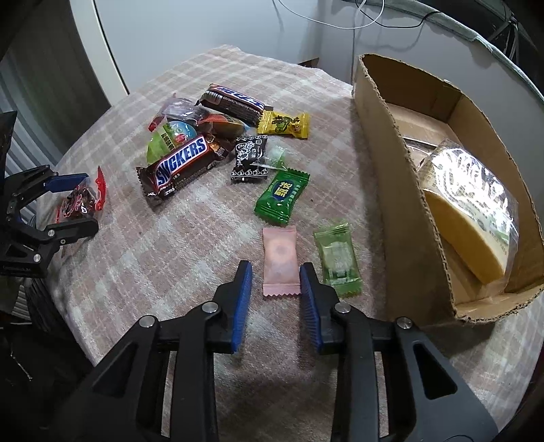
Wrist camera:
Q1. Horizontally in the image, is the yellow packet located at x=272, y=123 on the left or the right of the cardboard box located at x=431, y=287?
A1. left

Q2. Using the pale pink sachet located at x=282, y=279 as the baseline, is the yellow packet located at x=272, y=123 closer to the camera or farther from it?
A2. farther

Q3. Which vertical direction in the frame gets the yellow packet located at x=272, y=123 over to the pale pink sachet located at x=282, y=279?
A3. down

